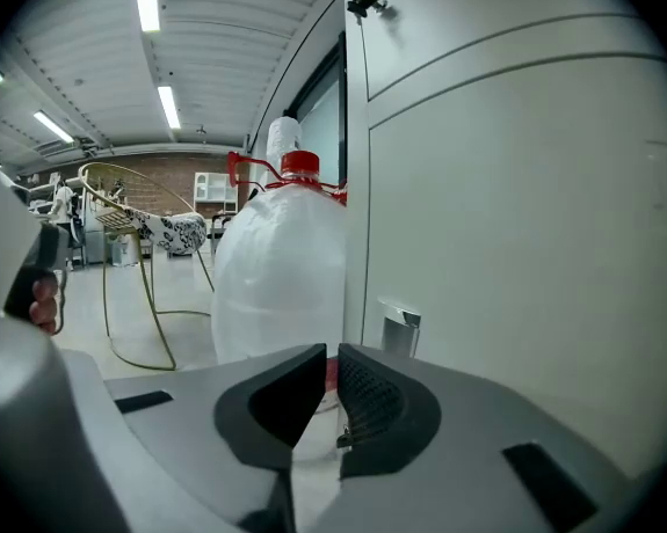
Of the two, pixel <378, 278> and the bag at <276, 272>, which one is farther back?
The bag at <276, 272>.
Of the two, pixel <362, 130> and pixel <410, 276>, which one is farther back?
Pixel <362, 130>.
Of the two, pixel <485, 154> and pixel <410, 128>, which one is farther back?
Pixel <410, 128>.
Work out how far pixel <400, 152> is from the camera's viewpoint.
11.1 cm.
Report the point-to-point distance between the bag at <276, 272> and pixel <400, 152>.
15.4 cm.
